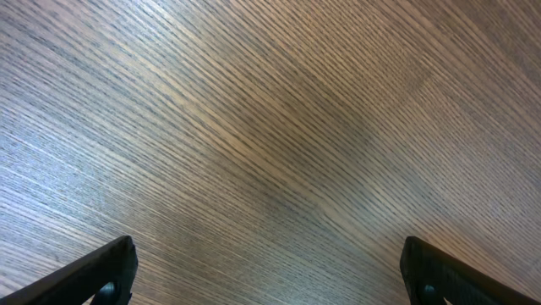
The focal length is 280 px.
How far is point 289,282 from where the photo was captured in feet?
0.556

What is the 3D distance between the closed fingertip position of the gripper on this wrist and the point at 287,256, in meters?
0.075

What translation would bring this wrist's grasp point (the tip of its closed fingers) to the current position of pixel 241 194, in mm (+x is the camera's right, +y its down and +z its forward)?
(-15, -11, 55)

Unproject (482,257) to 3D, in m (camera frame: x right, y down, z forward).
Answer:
(0.145, 0.071, 0.186)

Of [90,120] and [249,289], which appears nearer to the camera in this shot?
[90,120]

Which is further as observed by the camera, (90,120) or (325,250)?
(325,250)

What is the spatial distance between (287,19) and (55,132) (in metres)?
0.123

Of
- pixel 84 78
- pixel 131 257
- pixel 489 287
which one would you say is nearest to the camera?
pixel 489 287

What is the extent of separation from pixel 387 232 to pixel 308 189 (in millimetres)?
61

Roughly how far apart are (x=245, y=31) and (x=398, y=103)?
89 millimetres

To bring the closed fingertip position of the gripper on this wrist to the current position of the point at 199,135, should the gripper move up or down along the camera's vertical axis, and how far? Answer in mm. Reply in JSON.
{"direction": "up", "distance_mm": 43}

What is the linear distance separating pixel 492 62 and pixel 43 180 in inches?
9.59

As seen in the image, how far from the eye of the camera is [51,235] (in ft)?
0.464

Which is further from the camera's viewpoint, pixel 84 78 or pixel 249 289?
pixel 249 289

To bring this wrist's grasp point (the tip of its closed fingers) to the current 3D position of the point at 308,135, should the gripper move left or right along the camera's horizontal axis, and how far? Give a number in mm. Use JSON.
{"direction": "right", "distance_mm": 21}

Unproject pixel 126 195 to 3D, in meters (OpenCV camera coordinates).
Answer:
(-0.075, 0.022, 0.141)

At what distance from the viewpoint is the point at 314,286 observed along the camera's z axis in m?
0.173

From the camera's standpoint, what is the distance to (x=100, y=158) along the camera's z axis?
0.135 meters

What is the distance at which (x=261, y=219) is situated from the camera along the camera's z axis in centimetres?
15.5

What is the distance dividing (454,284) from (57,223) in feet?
0.565

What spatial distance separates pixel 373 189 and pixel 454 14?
10.1cm

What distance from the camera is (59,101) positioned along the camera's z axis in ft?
0.413

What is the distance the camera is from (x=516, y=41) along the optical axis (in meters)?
0.149

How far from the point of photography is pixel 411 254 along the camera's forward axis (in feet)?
0.292

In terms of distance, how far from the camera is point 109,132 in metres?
0.132

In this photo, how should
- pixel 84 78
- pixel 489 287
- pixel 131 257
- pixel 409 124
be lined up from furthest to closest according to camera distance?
pixel 409 124, pixel 84 78, pixel 131 257, pixel 489 287

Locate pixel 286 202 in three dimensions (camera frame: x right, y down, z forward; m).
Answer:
(0.009, 0.027, 0.155)
